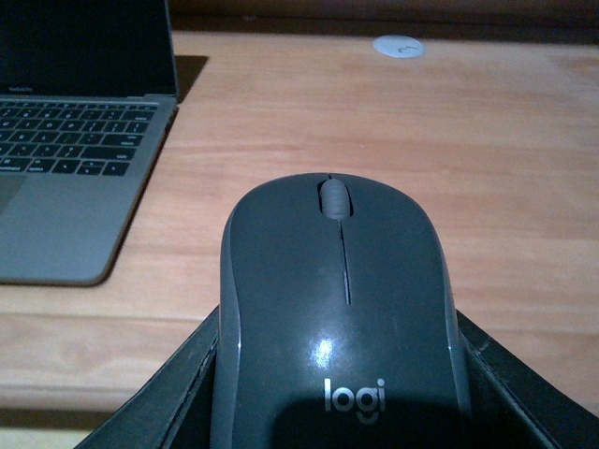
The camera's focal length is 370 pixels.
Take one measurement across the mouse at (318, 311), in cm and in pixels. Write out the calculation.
True span ~ 5.1 cm
Edge pixels: (219, 311), (455, 311)
Apparent span = 455 - 219 = 236 px
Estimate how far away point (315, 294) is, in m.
0.078
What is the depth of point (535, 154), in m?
0.338
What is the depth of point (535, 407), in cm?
6.2
